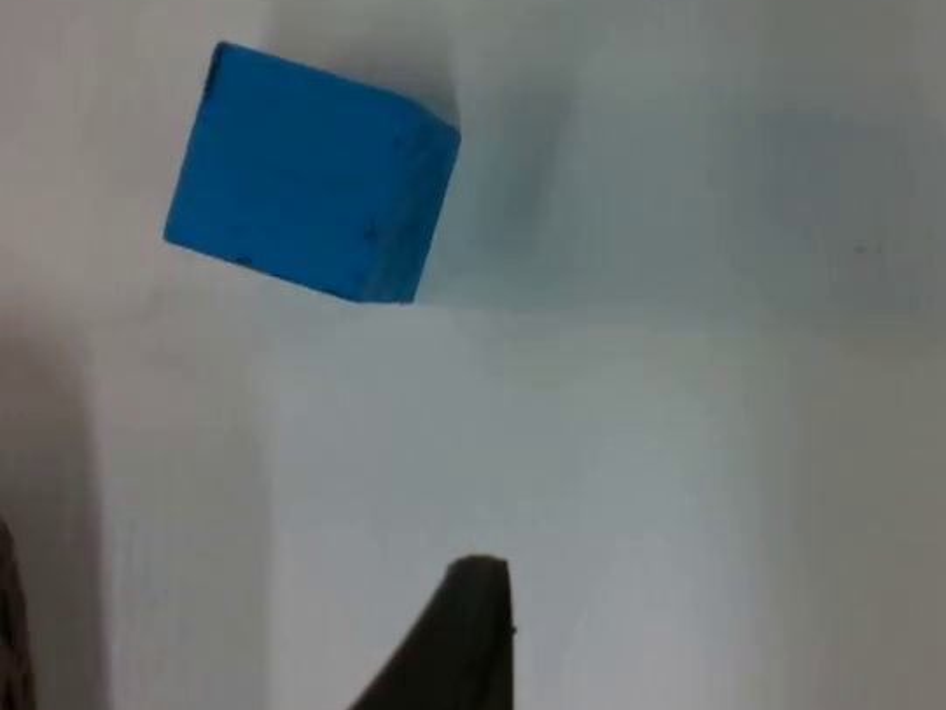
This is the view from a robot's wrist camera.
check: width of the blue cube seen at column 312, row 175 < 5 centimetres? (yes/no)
No

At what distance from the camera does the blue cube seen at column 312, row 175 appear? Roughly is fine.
Approximately 24 centimetres

